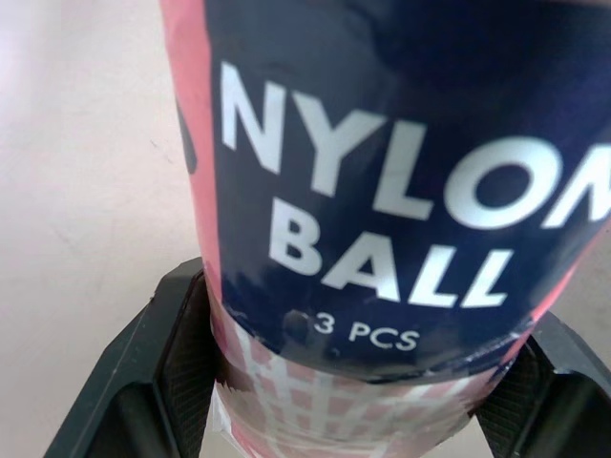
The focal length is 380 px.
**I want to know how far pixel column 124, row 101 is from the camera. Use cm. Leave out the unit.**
14.6

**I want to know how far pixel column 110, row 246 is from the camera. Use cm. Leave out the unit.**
12.8

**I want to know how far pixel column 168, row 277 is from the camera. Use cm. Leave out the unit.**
7.4

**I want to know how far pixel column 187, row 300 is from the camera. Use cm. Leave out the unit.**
6.7

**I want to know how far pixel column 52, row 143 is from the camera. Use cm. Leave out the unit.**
13.9

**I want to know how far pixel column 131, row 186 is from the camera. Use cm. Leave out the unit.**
13.6

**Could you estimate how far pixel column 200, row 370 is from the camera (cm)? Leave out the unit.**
7.0

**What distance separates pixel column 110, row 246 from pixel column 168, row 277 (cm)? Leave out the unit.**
6.8

